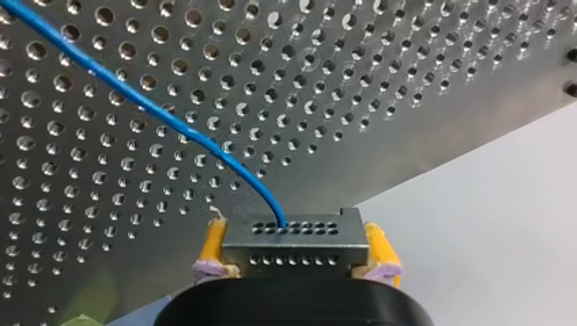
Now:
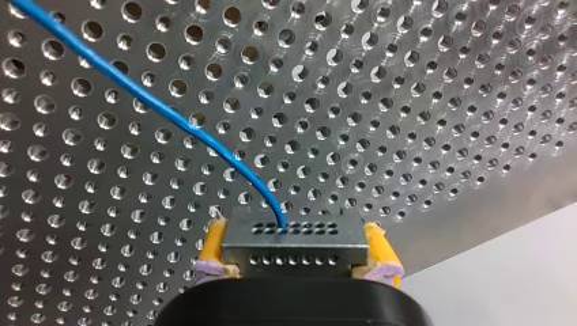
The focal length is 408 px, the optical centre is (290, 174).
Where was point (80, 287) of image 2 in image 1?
[32, 196]
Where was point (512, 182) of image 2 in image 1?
[478, 89]
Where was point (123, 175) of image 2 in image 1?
[64, 64]
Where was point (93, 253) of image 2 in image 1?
[41, 156]
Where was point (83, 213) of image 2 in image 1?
[26, 108]
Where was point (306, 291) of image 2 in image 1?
on the gripper
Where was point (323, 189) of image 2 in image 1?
[279, 89]
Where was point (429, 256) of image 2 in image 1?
[397, 173]
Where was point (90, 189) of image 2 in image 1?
[31, 79]
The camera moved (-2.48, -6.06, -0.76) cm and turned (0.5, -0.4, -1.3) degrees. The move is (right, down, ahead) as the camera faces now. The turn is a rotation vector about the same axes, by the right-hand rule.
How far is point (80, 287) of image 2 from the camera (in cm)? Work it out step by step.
In image 1: (32, 196)
Lens distortion: small
Corrected for the turn = (32, 196) rotated by (-0.5, 0.4, 1.3) degrees = (35, 194)
Shift in y = 194 - 287 = -93 px
Pixels from centre = 194 - 174 = 20 px
Depth = (focal length · move down - pixels from centre · move ahead) / shift = (408 · (-6.06) - 20 · (-0.76)) / (-93) = (-2472.48 - (-15.2)) / (-93) = -2457.28 / (-93) = 26.4 cm
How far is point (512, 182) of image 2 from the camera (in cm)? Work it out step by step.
In image 1: (478, 89)
Lens distortion: small
Corrected for the turn = (478, 89) rotated by (-0.5, 0.4, 1.3) degrees = (483, 97)
Shift in y = 97 - 182 = -85 px
Pixels from centre = 97 - 174 = -77 px
Depth = (focal length · move down - pixels from centre · move ahead) / shift = (408 · (-6.06) - (-77) · (-0.76)) / (-85) = (-2472.48 - 58.52) / (-85) = -2531 / (-85) = 29.8 cm
